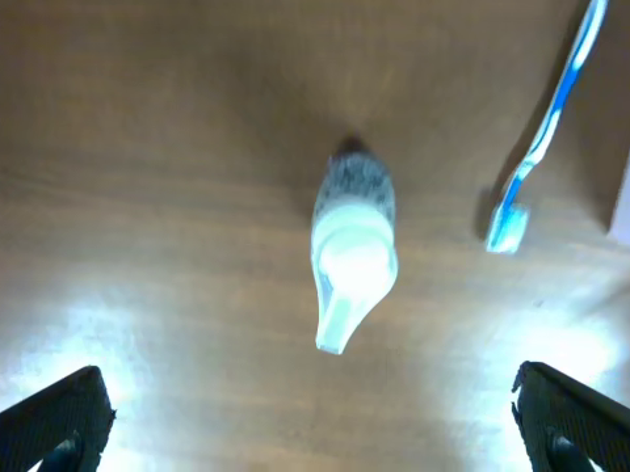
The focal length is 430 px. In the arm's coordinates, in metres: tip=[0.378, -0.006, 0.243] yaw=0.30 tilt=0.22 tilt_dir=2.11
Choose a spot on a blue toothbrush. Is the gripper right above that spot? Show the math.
Blue toothbrush: pixel (509, 216)
Where the gripper would land: (327, 270)
Gap right in the picture ≈ 0.134 m
Gap up in the picture ≈ -0.005 m (measured parallel to the ground, though from here the point appears above the landing spot)
Picture right, in the arm's axes = (cos(yaw), sin(yaw)) = (cos(0.30), sin(0.30)) = (0.955, 0.296)
Picture up, in the arm's axes = (-sin(yaw), cos(yaw)) = (-0.296, 0.955)
Move = gap right · picture right + gap up · picture up = 0.134 · (0.955, 0.296) + (-0.005) · (-0.296, 0.955) = (0.129, 0.035) m
Target = tip + move = (0.378, -0.006) + (0.129, 0.035) = (0.507, 0.029) m
Length of the move = √(0.129² + 0.035²) = 0.134 m
Lined up (within 0.02 m)? 0.134 ≥ 0.02, so no
